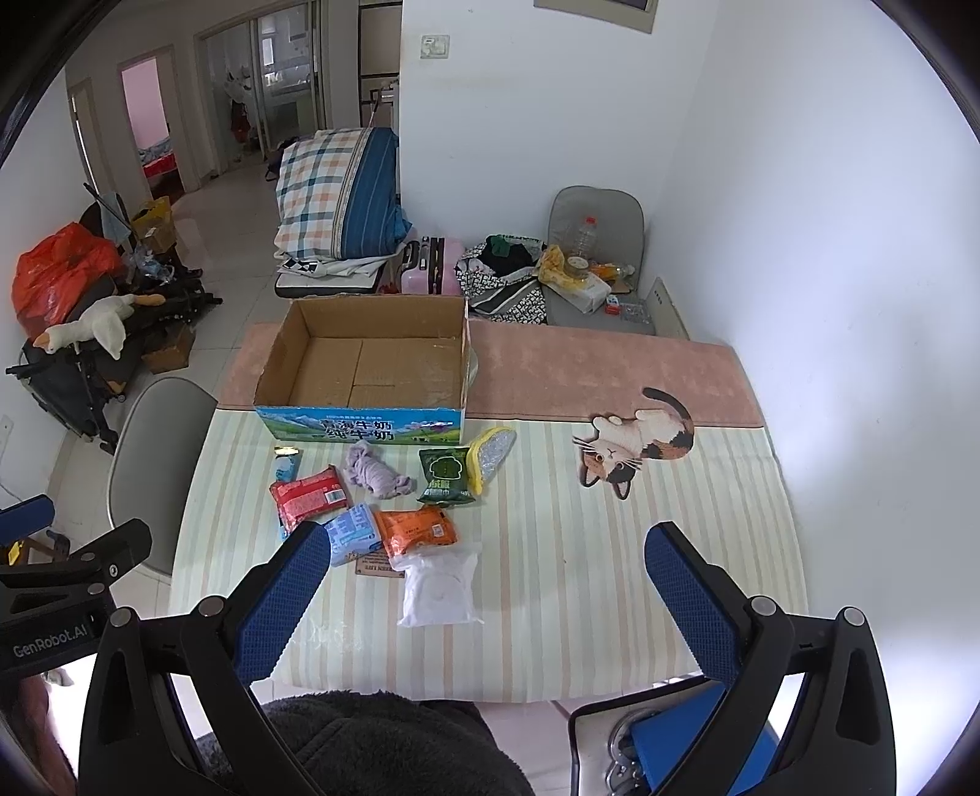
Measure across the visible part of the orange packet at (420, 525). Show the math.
Actual size ≈ 10.3 cm
Edge pixels: (380, 535), (449, 518)
Size in the image = √((449 − 380)² + (535 − 518)²) = 71 px
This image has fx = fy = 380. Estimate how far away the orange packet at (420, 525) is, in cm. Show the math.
Distance from the camera = focal length × actual size ÷ size in the image = 380 × 10.3 ÷ 71 = 55.1 cm
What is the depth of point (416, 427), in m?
0.556
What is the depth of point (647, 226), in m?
1.270
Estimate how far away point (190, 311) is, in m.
1.529
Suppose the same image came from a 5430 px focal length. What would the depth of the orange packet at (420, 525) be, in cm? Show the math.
Distance from the camera = focal length × actual size ÷ size in the image = 5430 × 10.3 ÷ 71 = 787.7 cm
